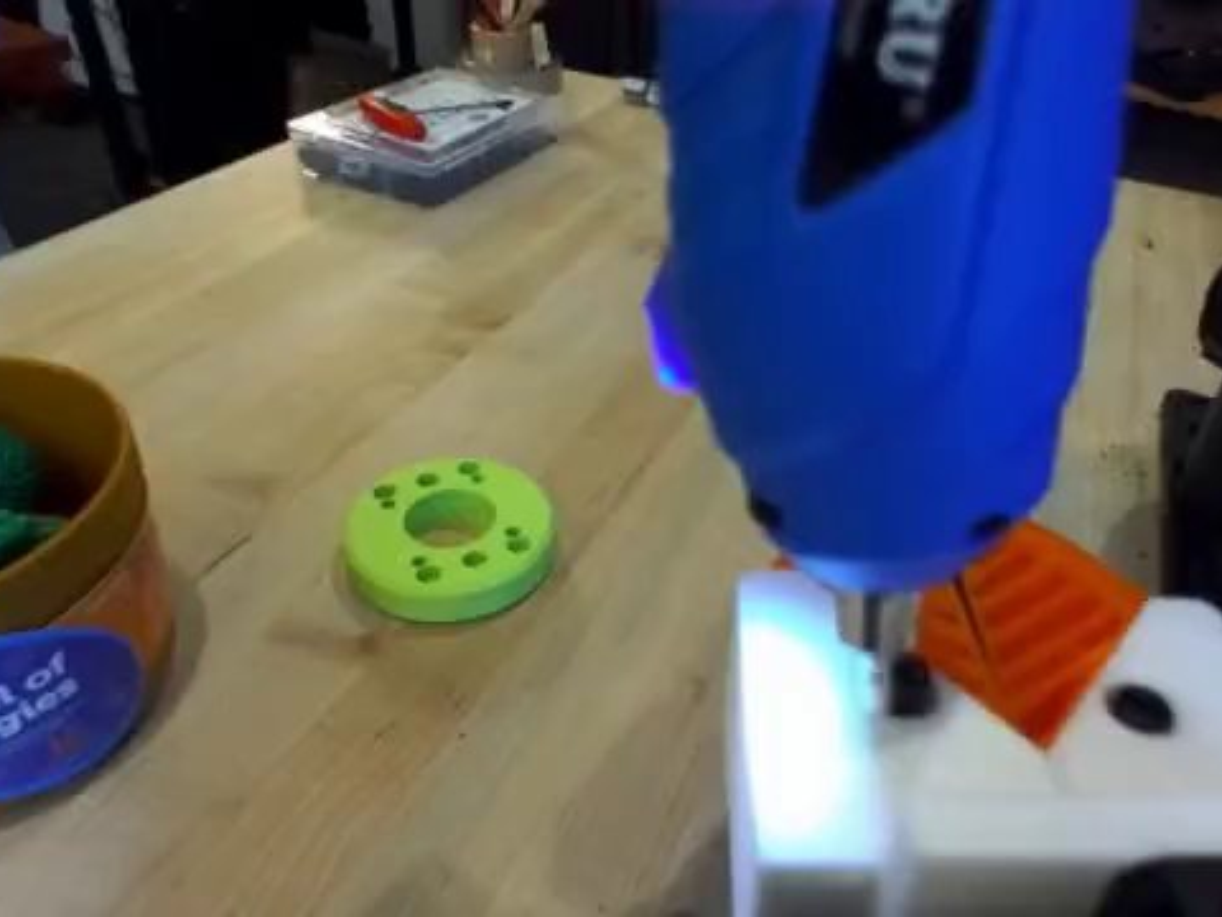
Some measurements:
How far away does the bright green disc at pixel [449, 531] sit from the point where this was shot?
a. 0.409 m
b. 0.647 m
a
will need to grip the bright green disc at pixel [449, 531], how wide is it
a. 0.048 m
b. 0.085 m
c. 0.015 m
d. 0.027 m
b
